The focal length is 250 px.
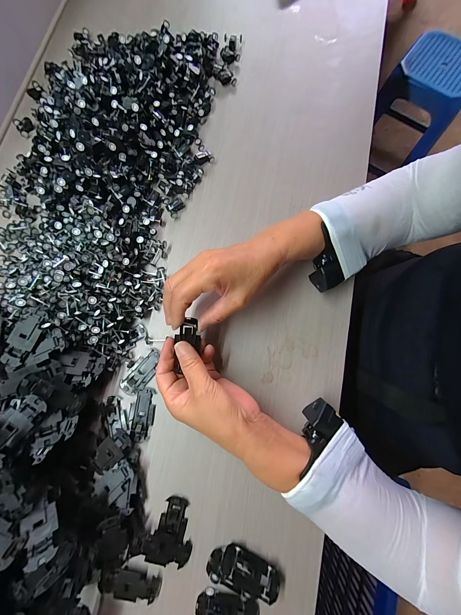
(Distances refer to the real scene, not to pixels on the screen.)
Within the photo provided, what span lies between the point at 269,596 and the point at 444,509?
0.206 metres

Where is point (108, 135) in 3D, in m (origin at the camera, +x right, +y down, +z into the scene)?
(-0.166, -0.233, 0.337)

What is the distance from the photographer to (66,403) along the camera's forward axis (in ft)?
0.906

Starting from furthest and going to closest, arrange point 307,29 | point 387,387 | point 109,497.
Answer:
point 307,29 > point 387,387 > point 109,497

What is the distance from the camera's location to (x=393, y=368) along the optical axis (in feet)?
1.126

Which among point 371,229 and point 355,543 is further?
point 371,229

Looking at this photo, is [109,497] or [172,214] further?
[172,214]

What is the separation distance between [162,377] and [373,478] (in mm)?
253

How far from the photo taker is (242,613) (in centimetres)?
27.0

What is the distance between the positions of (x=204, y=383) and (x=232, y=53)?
0.558 meters

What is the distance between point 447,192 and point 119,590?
0.568 meters

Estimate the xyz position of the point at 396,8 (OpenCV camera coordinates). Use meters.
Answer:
(0.865, -1.554, 1.288)

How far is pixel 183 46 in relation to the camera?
1.380 ft

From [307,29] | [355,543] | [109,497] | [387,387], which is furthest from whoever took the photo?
[307,29]

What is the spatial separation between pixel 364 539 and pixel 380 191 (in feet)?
1.215

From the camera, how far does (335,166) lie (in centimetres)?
40.0

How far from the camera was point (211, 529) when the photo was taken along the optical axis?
0.291m

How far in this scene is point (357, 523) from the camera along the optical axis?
234 millimetres

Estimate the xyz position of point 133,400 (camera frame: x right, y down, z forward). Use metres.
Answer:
(-0.126, 0.121, 0.321)

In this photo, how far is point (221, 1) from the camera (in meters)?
0.551

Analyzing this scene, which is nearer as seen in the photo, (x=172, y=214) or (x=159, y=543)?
(x=159, y=543)

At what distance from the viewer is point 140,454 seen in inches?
12.12

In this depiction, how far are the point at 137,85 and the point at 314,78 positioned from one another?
30.9cm
